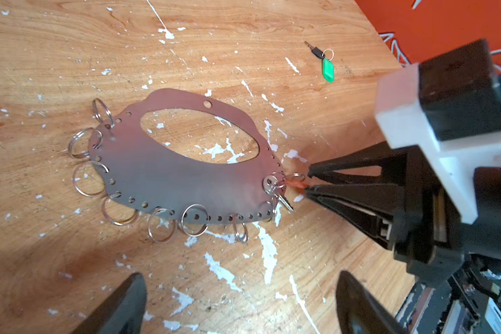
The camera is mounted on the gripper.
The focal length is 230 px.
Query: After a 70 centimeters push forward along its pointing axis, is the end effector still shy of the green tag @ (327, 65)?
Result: No
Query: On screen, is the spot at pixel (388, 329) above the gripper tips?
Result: No.
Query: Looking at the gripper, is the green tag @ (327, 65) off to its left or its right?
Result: Right, I think.
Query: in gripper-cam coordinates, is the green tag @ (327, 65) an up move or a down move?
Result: Up, as the camera sees it.
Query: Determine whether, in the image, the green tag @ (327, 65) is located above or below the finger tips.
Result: The green tag @ (327, 65) appears above the finger tips in the image.
